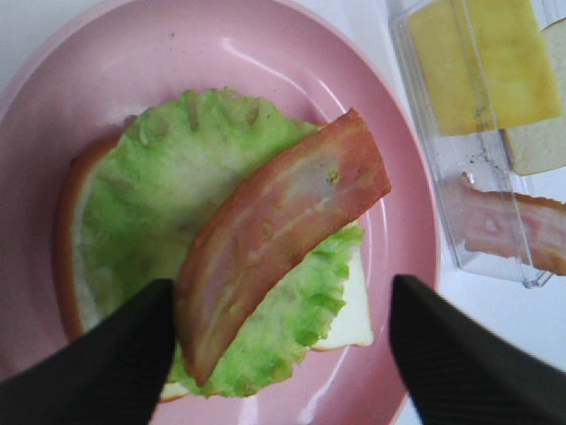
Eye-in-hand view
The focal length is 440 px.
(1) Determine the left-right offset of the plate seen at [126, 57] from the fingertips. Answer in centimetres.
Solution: 5.6 to the left
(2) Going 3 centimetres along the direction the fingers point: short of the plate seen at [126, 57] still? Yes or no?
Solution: Yes
